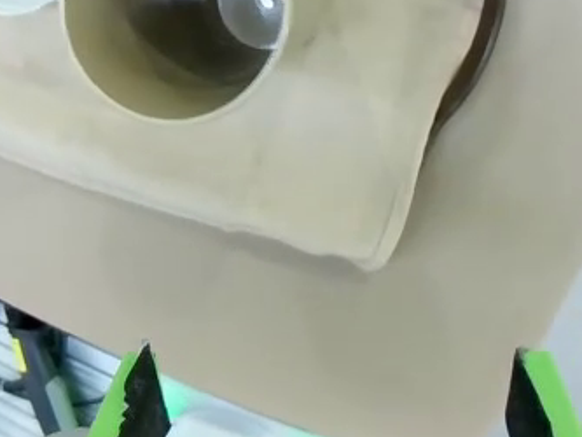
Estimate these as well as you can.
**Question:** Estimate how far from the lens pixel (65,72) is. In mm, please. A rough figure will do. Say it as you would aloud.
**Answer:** three hundred eighty-nine millimetres

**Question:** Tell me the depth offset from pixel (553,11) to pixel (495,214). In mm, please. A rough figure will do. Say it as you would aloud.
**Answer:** forty-nine millimetres

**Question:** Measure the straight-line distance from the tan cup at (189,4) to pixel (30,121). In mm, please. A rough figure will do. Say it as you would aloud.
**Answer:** one hundred forty-five millimetres

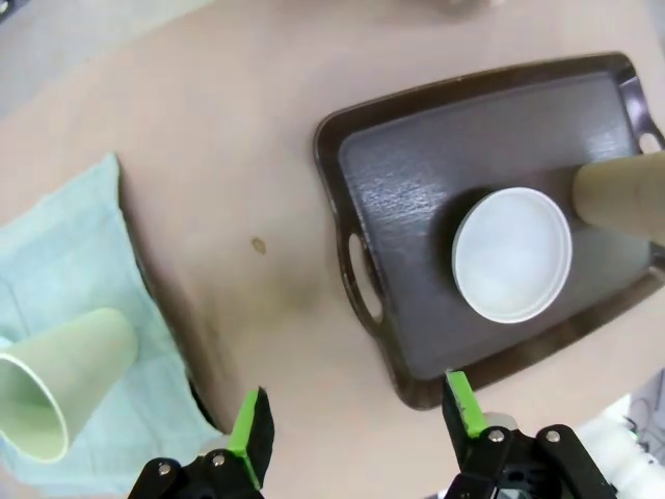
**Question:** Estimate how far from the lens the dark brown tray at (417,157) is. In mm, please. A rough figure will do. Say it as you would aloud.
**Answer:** two hundred ninety-nine millimetres

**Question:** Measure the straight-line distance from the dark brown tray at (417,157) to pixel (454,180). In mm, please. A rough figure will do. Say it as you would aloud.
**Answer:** thirty-eight millimetres

